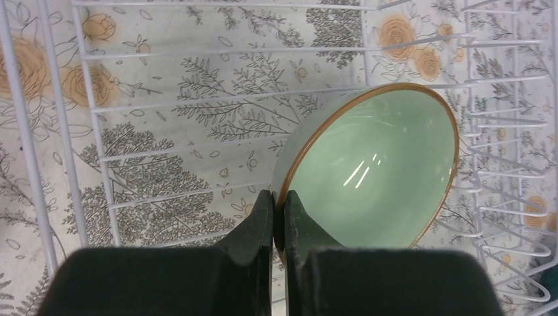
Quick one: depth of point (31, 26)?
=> The range from the camera to point (31, 26) is 0.178 meters.
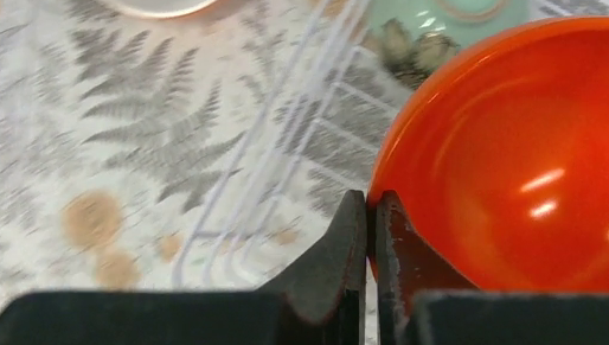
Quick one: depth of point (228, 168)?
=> The range from the camera to point (228, 168) is 0.380 meters.
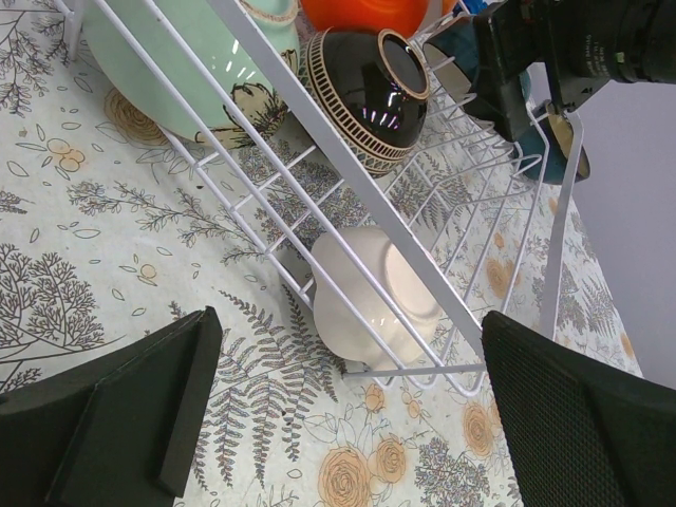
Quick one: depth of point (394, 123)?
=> The range from the camera to point (394, 123) is 0.302 meters.
